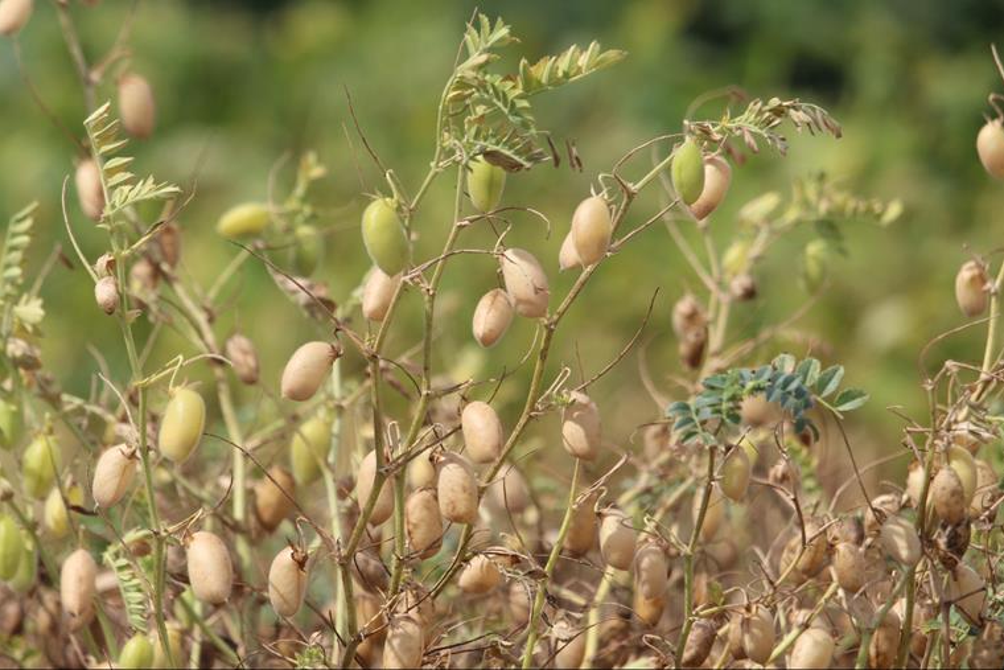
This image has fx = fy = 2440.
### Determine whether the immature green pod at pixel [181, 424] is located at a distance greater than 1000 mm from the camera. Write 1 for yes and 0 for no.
0

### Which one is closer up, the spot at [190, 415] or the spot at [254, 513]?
spot at [190, 415]

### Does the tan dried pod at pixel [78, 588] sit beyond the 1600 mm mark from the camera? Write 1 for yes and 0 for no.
0

